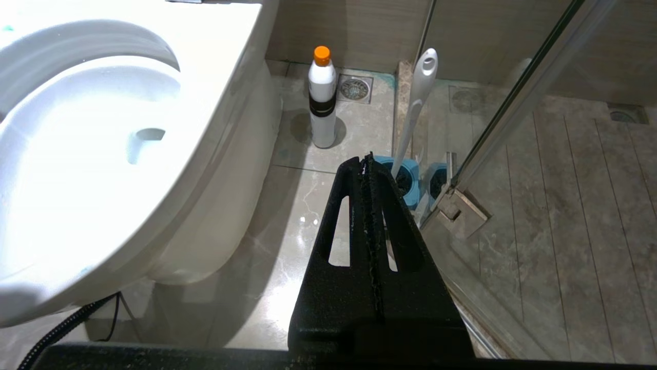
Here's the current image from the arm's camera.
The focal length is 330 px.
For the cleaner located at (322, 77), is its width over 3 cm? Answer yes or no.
Yes
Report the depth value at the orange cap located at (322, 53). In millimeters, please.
Roughly 628 mm
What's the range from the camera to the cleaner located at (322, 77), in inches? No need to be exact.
Roughly 26 in
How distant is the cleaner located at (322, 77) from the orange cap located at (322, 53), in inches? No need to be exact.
Roughly 2 in
